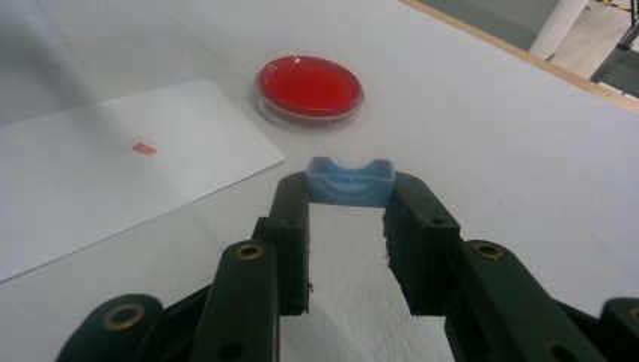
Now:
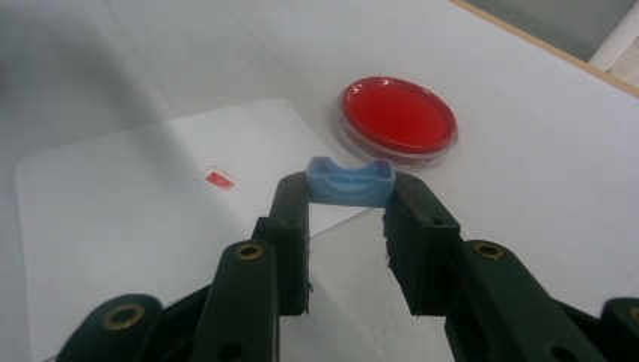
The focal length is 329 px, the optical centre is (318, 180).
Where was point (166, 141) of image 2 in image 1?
[96, 120]
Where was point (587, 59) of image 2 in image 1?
[529, 42]
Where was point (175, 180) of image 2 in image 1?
[104, 150]
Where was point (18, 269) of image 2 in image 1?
out of view
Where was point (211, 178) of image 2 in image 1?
[137, 147]
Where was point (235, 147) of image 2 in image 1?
[161, 121]
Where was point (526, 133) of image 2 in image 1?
[431, 97]
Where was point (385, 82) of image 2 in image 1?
[296, 60]
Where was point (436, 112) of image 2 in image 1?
[345, 82]
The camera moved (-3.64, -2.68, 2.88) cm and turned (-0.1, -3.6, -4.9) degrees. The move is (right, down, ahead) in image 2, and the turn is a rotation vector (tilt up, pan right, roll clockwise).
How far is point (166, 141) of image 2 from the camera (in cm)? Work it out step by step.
Match in image 1: (96, 120)
Lens distortion: small
Corrected for the turn = (96, 120) rotated by (0.1, 3.6, 4.9) degrees = (130, 105)
Parallax in x = 130 - 166 = -36 px
Pixels from centre = 130 - 318 = -188 px
Depth = (focal length × move right - pixels from centre × move ahead) / parallax = (329 × (-3.64) - (-188) × 2.88) / (-36) = (-1197.56 - (-541.44)) / (-36) = -656.12 / (-36) = 18.2 cm
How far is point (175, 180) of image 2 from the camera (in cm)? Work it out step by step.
Match in image 1: (104, 150)
Lens distortion: small
Corrected for the turn = (104, 150) rotated by (0.1, 3.6, 4.9) degrees = (135, 134)
Parallax in y = 134 - 180 = -46 px
Pixels from centre = 134 - 180 = -46 px
Depth = (focal length × move down - pixels from centre × move ahead) / parallax = (329 × (-2.68) - (-46) × 2.88) / (-46) = (-881.72 - (-132.48)) / (-46) = -749.24 / (-46) = 16.3 cm
